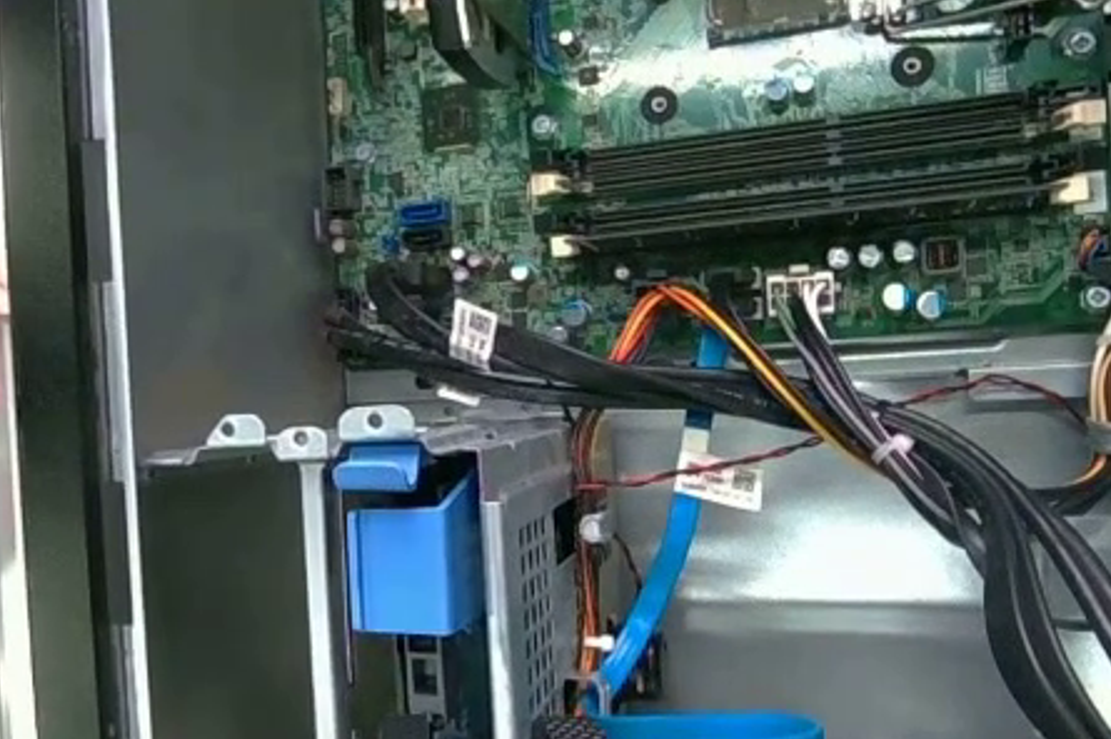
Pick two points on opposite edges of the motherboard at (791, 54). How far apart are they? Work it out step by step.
Real size ≈ 24.5 cm
Opposite edges: (327, 63), (1106, 48)
Apparent size = √((1106 − 327)² + (63 − 48)²) = 779 px
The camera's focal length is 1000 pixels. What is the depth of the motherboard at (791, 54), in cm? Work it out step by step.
Depth = focal length × real size ÷ apparent size = 1000 × 24.5 ÷ 779 = 31.5 cm
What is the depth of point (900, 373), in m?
0.302
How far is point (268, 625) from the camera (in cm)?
30.9
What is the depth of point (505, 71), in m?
0.309
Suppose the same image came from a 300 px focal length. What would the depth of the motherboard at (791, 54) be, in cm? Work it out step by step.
Depth = focal length × real size ÷ apparent size = 300 × 24.5 ÷ 779 = 9.4 cm
